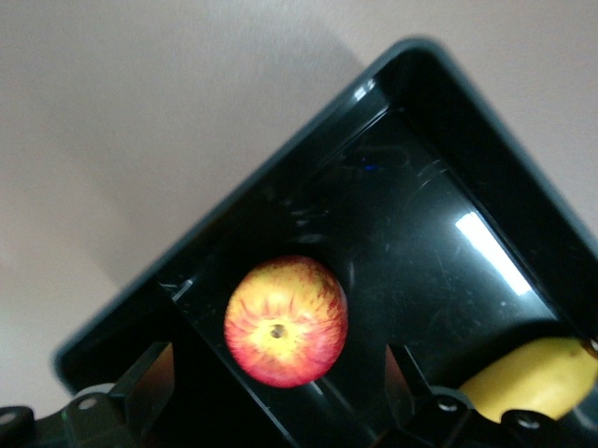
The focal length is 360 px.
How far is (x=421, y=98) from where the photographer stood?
0.185m

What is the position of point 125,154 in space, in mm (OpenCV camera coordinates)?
(-131, -55, 268)

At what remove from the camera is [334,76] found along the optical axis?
0.229 m

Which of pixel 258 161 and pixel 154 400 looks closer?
pixel 154 400

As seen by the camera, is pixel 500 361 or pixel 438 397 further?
pixel 500 361

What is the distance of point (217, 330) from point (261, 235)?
0.088m

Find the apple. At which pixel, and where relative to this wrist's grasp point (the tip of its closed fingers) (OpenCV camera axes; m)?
(285, 334), offset (0.001, -0.004, 0.032)

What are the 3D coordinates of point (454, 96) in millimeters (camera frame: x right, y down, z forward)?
(61, -53, 144)

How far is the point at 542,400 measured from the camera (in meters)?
0.205

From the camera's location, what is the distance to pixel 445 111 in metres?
0.167

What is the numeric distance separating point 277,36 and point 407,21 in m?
0.080

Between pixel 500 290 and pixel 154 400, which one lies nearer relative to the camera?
pixel 154 400

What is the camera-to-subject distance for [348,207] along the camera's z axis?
244mm

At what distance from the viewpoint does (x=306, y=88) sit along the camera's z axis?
0.234 meters

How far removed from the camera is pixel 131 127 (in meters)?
0.263

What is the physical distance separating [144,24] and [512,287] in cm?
30.3

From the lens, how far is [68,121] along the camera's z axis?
0.894ft

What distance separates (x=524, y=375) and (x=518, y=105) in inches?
6.28
